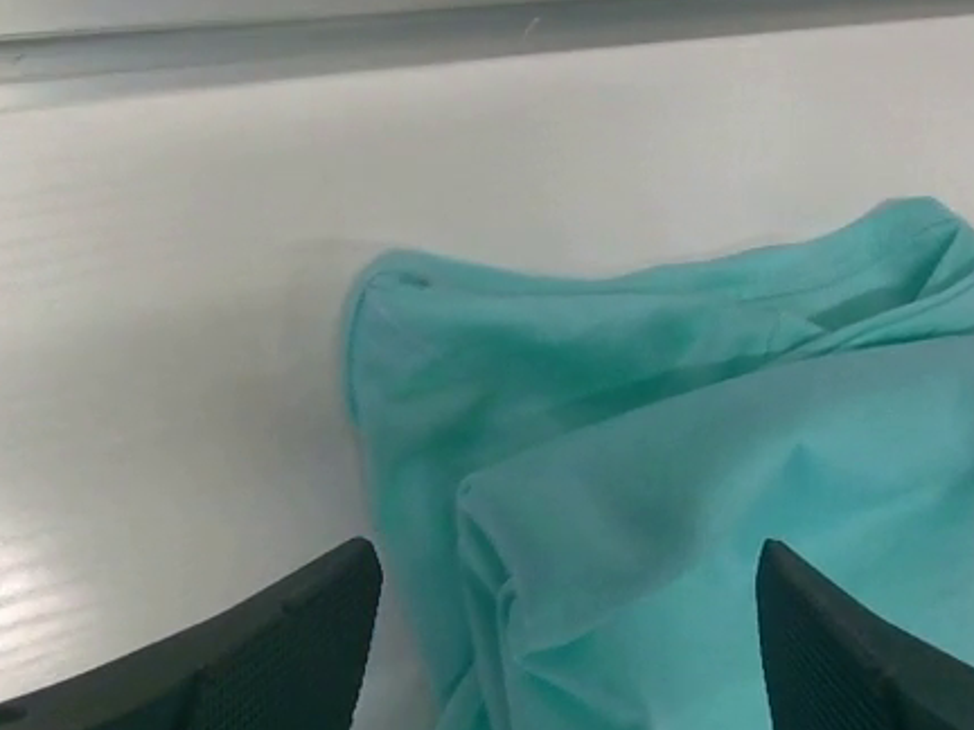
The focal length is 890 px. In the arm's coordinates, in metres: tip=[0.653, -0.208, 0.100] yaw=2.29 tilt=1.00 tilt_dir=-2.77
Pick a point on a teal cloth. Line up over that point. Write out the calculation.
Teal cloth: pixel (589, 449)
Spot straight below the gripper: (489, 538)
Gap right in the picture ≈ 0.023 m
Gap up in the picture ≈ 0.019 m
Picture right, in the arm's axes = (cos(yaw), sin(yaw)) = (cos(2.29), sin(2.29)) = (-0.659, 0.752)
Picture up, in the arm's axes = (-sin(yaw), cos(yaw)) = (-0.752, -0.659)
Move = gap right × picture right + gap up × picture up = 0.023 × (-0.659, 0.752) + 0.019 × (-0.752, -0.659) = (-0.029, 0.005) m
Target = tip + move = (0.653, -0.208) + (-0.029, 0.005) = (0.624, -0.203) m
Distance to move = √((-0.029)² + 0.005²) = 0.029 m
Lined up before moving (within 0.02 m)? 0.029 ≥ 0.02, so no
